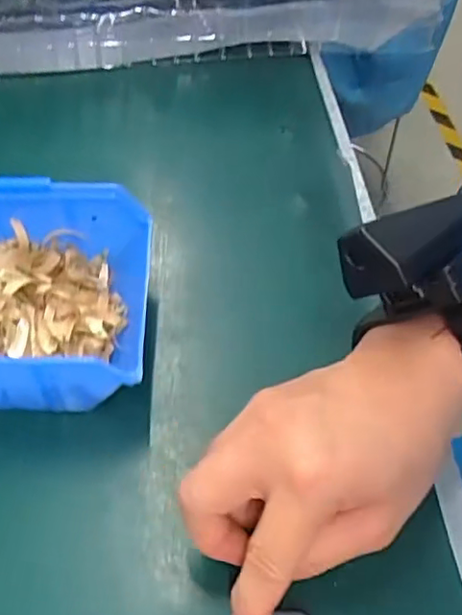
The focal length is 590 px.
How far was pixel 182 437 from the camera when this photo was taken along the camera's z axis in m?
0.32

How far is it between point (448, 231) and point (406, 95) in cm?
112.7

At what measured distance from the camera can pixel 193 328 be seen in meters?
0.37

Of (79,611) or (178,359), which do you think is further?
(178,359)

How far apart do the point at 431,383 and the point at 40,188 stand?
235mm

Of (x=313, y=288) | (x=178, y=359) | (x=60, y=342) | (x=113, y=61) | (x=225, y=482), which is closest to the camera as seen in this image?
(x=225, y=482)

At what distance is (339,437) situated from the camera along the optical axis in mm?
231

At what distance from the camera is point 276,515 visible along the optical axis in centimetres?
23.1

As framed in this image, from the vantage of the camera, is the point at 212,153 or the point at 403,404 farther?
the point at 212,153

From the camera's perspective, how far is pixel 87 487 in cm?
30.4

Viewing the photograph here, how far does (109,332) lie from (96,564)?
119 mm

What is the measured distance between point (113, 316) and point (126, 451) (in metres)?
0.07

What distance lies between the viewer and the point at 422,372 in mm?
259

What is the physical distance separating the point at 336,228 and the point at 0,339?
0.24 m

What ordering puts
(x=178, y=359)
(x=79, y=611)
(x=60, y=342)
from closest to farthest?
(x=79, y=611) → (x=60, y=342) → (x=178, y=359)

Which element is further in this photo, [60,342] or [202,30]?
[202,30]

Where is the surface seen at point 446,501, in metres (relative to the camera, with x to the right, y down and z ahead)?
(0.104, 0.095, 0.307)

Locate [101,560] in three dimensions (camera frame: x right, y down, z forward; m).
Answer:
(-0.064, 0.124, 0.288)

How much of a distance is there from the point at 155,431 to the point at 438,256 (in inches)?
6.64

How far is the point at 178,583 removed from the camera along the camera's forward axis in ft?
0.93

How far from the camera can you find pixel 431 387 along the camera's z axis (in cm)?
25.7

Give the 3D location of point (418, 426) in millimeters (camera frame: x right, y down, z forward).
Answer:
(74, 48, 250)

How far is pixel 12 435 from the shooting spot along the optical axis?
1.025ft
